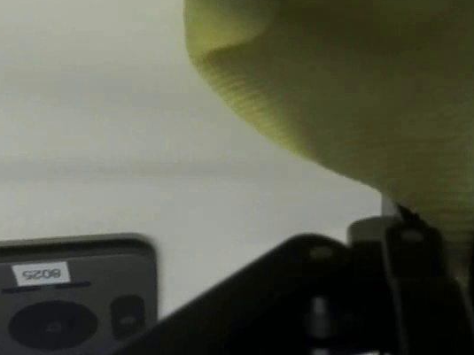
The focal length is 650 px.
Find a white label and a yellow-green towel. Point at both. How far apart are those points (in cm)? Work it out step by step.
White label: pixel (36, 274), depth: about 25.7 cm
Yellow-green towel: pixel (402, 4), depth: about 16.3 cm
Difference in the image plane: about 15.9 cm
Depth difference = 25.7 - 16.3 = 9.4 cm
Distance = sqrt(difference in the image plane^2 + depth difference^2) = sqrt(15.9^2 + 9.4^2) = 18.5 cm
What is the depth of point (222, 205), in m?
0.262
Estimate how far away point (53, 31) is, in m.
0.198
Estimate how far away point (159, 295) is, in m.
0.290
